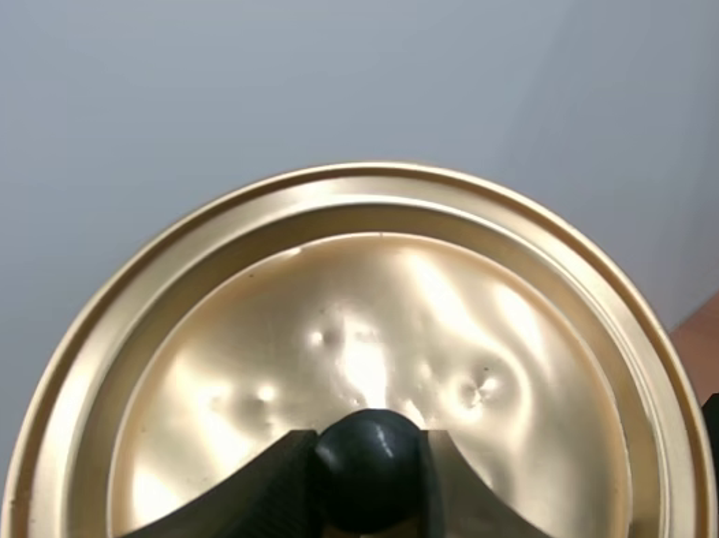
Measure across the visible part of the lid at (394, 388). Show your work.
Actual span ≈ 16.5 cm
Edges: (55, 354), (700, 420)
Span in pixels = √((700 - 55)² + (420 - 354)²) = 648 px
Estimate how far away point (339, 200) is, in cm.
14.9
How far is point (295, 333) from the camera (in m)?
0.148
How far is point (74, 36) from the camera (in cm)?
24.9
